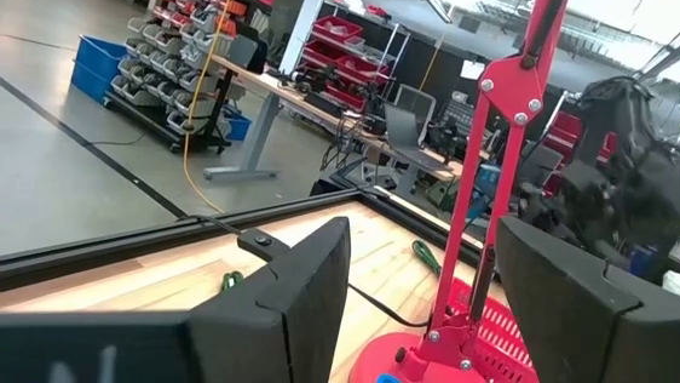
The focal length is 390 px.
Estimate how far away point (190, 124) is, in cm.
285.5
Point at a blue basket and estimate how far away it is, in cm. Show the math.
Position in the image: (101, 53)
Opposite edges: (90, 96), (104, 42)
Size in the image = sqrt((104 - 90)^2 + (96 - 42)^2) = 56 px
Real size: about 46.5 cm
Depth = focal length * real size / size in the image = 390 * 46.5 / 56 = 323.8 cm
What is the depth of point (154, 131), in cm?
306.1
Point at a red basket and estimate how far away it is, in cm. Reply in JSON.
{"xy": [332, 21], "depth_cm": 543.9}
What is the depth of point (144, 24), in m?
3.057
